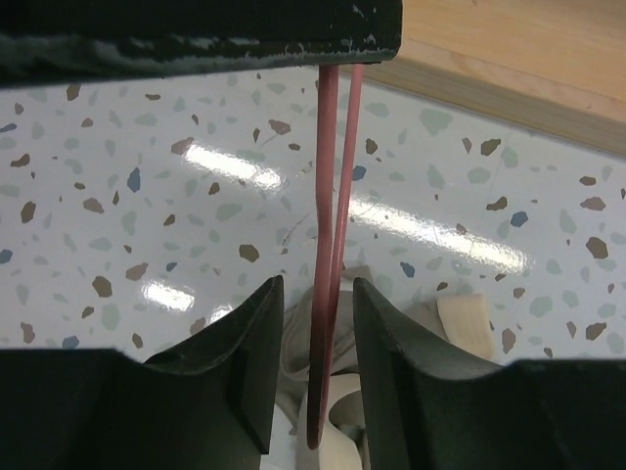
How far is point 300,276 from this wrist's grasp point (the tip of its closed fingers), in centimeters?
18.8

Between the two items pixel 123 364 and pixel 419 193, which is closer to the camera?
pixel 123 364

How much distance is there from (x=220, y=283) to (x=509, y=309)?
0.251 meters

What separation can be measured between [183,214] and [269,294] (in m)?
0.248

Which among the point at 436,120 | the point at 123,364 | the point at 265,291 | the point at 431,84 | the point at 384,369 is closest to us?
the point at 123,364

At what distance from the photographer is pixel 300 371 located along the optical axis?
11.29 inches

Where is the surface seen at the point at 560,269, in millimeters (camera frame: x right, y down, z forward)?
(207, 25, 329)

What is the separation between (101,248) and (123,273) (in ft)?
0.103

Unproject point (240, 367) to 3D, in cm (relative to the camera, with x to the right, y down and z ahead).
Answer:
(-1.5, 2.4, 7.2)

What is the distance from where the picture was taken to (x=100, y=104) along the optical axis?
13.75 inches

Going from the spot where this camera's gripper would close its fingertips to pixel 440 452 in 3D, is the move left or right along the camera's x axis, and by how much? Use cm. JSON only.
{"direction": "right", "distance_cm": 1.8}

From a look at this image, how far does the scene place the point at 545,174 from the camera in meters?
0.333

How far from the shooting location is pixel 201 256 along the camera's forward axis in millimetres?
340

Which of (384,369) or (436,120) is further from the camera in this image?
(436,120)

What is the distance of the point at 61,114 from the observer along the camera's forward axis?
1.149 feet

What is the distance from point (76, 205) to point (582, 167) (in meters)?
0.451

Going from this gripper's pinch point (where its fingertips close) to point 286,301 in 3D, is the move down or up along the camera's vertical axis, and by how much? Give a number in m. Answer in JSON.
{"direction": "down", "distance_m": 0.034}

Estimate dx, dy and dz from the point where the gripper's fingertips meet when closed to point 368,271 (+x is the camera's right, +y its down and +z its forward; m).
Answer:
(0.042, 0.008, 0.183)

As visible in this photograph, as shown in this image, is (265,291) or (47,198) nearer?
(265,291)

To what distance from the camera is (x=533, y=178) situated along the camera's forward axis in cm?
33.3

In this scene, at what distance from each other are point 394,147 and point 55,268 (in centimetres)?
32.4

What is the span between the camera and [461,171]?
335 mm

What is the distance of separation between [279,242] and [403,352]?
267 mm

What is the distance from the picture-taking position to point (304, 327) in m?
0.310

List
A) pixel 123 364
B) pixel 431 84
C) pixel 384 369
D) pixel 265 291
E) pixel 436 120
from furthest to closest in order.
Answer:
1. pixel 436 120
2. pixel 431 84
3. pixel 265 291
4. pixel 384 369
5. pixel 123 364

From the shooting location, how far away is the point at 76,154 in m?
0.348

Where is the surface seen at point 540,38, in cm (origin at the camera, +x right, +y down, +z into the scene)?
(19.2, -17.7, 33.2)
